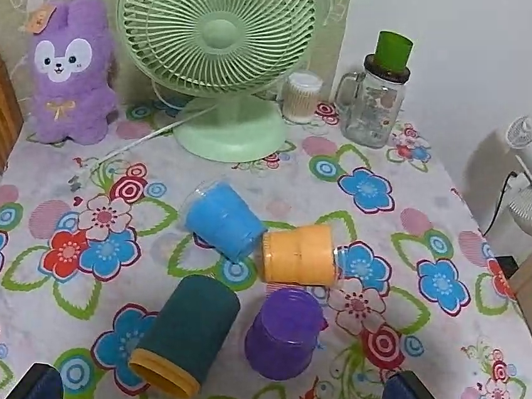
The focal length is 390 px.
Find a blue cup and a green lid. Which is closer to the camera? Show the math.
Blue cup: at (214, 211), depth ≈ 41.2 cm
Green lid: at (392, 47), depth ≈ 45.7 cm
Depths: 41.2 < 45.7
Closer to the camera: blue cup
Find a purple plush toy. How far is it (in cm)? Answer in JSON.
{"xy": [75, 101], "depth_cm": 50.5}
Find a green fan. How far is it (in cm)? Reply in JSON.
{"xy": [218, 13], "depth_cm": 33.0}
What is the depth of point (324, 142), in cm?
59.0
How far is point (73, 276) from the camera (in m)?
0.427
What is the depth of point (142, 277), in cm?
43.1
